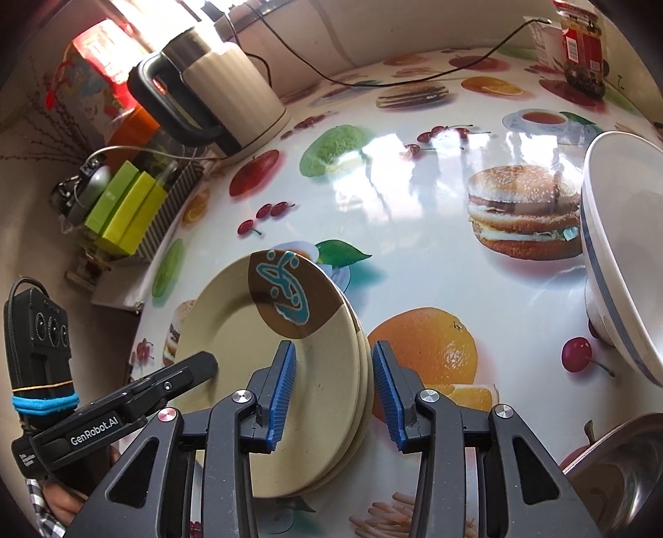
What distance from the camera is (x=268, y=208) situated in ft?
0.794

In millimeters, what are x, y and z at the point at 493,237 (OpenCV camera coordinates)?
(97, -26, 128)

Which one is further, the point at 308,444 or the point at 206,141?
the point at 206,141

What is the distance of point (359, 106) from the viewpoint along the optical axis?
10.70 inches

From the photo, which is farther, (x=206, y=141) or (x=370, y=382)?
(x=206, y=141)

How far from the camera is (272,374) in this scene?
0.094 meters

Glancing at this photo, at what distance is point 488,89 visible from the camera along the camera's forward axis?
0.620 ft

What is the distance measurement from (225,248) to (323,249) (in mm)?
123

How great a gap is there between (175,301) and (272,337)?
7.38 inches

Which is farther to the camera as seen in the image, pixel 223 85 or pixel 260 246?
pixel 223 85

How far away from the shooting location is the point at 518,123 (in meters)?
0.152

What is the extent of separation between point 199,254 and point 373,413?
0.836ft

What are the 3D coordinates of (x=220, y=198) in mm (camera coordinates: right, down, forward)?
(-151, -114, 314)

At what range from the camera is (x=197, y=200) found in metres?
0.356

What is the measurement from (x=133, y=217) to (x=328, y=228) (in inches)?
15.74

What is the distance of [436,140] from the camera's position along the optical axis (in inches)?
7.26

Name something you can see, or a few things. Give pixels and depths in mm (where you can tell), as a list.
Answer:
- cream electric kettle (216,95): 252 mm
- metal bowl (622,467)

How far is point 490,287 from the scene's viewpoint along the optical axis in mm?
119
